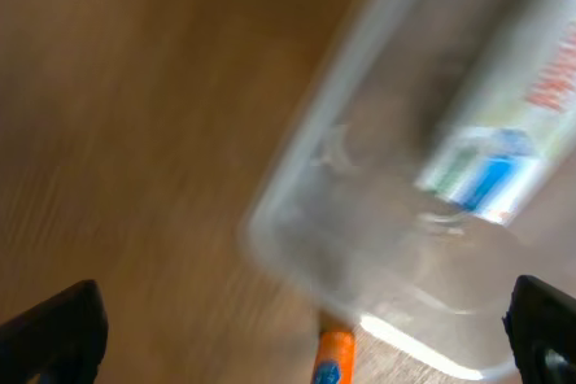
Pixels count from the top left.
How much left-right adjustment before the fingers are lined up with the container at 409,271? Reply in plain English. Just about 67 mm right.
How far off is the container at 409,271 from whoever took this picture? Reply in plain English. 288 mm.
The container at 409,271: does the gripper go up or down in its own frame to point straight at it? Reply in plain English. You'd move down.
